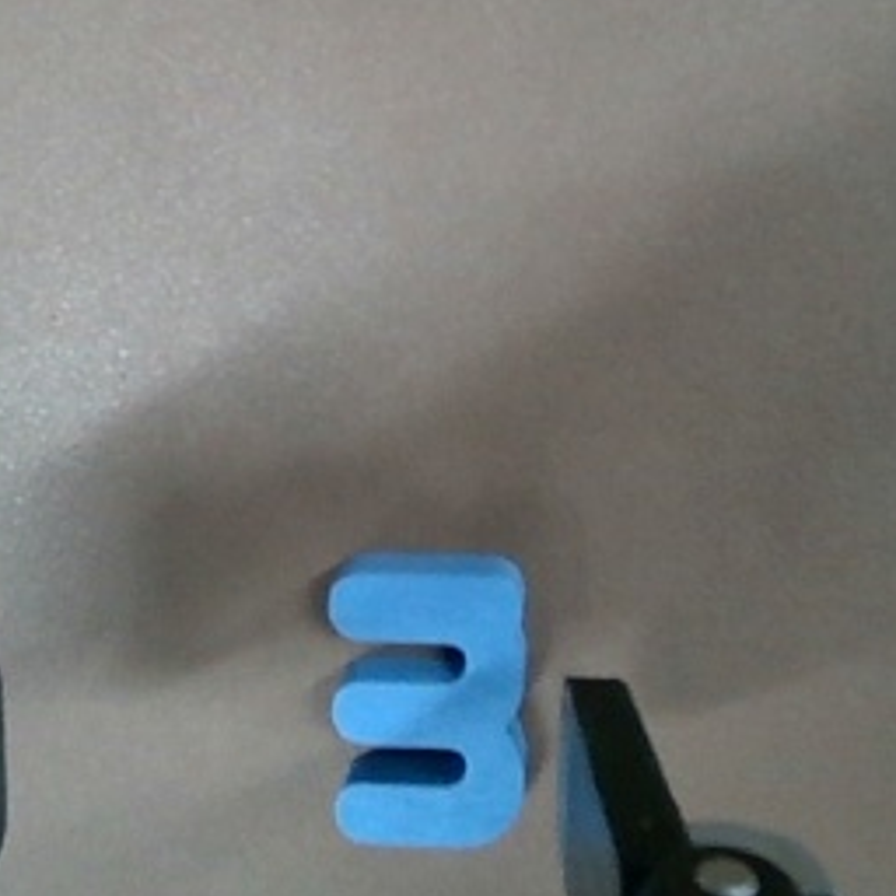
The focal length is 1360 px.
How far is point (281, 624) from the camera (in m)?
0.179
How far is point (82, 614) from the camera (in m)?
0.181
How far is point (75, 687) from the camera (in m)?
0.183
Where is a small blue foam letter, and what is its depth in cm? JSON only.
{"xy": [428, 701], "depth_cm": 17.0}
